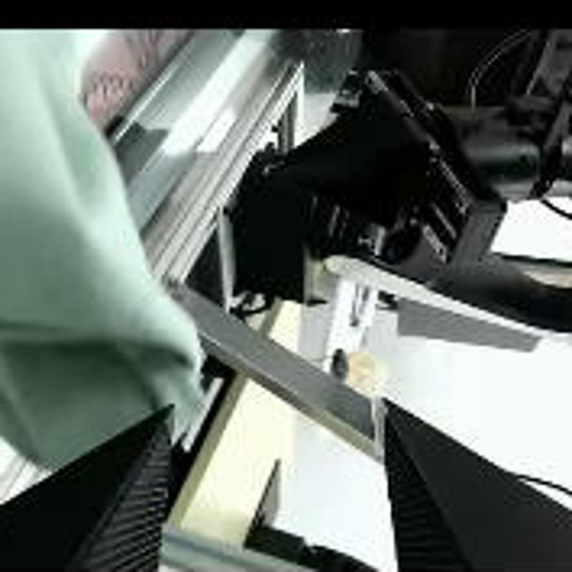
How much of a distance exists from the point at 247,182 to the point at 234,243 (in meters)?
0.06

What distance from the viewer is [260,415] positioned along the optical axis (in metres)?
1.02

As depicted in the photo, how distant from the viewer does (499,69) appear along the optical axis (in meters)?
1.57

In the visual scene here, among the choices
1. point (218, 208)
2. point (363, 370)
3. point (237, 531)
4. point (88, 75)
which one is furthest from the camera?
point (363, 370)

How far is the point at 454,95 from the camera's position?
162.9cm

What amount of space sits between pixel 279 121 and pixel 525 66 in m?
0.89

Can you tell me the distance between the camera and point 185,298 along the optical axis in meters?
0.59

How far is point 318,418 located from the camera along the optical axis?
0.52 metres

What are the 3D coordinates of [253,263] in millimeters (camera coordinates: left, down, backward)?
(30, -21, -732)

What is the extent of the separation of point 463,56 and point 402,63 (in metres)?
0.13

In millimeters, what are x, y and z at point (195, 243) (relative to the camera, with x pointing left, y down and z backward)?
(74, -34, -633)

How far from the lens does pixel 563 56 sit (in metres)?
1.52

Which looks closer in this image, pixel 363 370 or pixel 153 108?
pixel 153 108

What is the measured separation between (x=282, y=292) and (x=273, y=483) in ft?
1.70

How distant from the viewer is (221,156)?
692 millimetres

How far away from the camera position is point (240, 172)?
69.5cm

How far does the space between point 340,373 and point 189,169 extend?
3.931 ft

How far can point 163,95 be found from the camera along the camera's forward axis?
0.58 m

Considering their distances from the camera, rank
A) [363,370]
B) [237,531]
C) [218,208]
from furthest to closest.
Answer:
[363,370] > [237,531] > [218,208]

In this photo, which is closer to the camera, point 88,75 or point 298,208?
point 88,75

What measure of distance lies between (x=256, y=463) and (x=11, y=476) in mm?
619

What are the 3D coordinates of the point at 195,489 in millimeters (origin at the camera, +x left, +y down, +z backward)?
(96, 217, -817)

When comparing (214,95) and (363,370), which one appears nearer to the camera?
(214,95)
